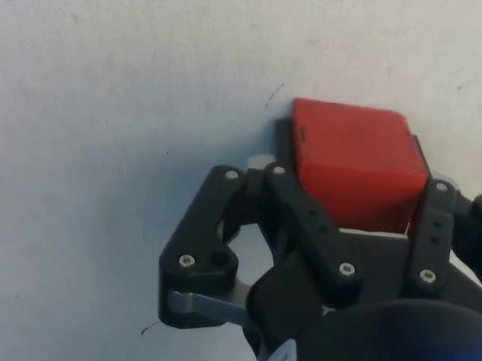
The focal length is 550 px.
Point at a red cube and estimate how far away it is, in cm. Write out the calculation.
Pixel: (355, 164)
Endpoints: (295, 159), (427, 177)
Apparent span = √((427 - 295)² + (177 - 159)²) = 133 px
Actual span ≈ 4.8 cm
Distance = focal length · actual span / apparent span = 550 · 4.8 / 133 = 19.8 cm
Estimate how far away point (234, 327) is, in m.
0.35
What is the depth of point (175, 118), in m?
0.25
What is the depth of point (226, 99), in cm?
24.2
